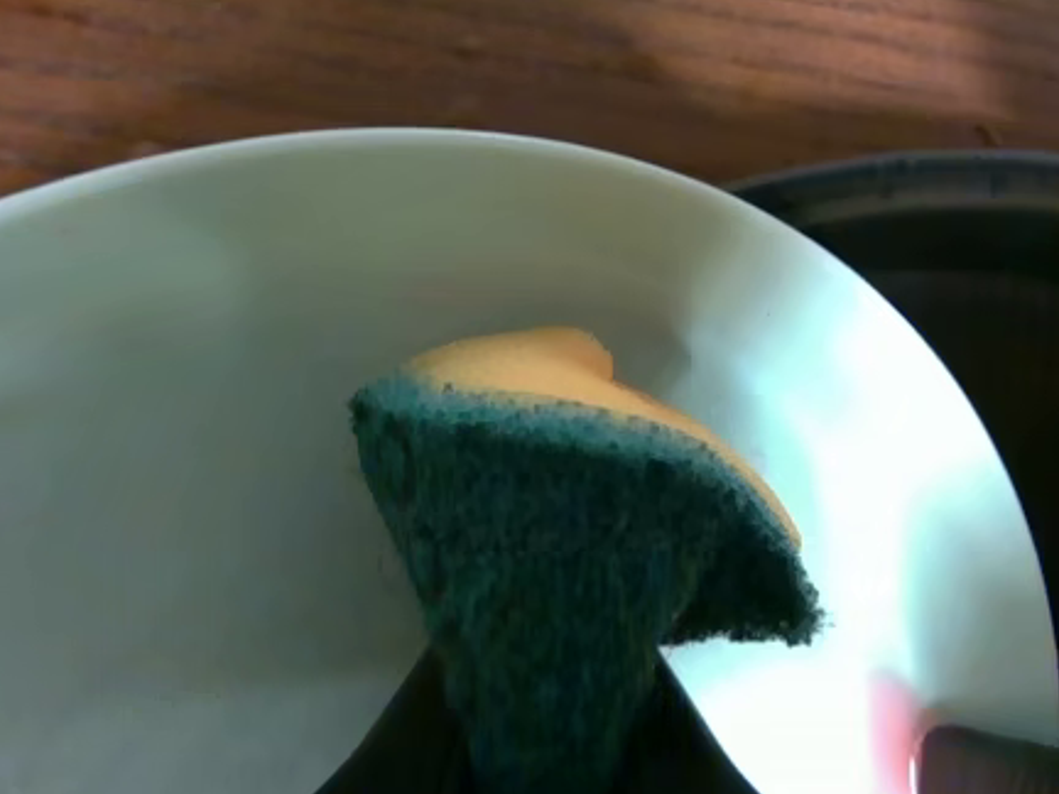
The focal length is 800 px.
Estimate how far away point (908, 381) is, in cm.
11.1
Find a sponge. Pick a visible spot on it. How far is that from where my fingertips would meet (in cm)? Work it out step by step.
Where the fingertips would meet: at (533, 648), depth ≈ 9.5 cm
Sponge: at (596, 537), depth ≈ 6.7 cm
Ahead = object depth − fingertip depth = 6.7 − 9.5 = -2.8 cm
Right of the fingertips ≈ 0.6 cm
Down from the fingertips ≈ -1.9 cm
Distance = √(ahead² + right² + down²) = √((-2.8)² + 0.6² + (-1.9)²) = 3.4 cm
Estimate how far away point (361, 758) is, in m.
0.060
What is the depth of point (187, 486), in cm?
10.7
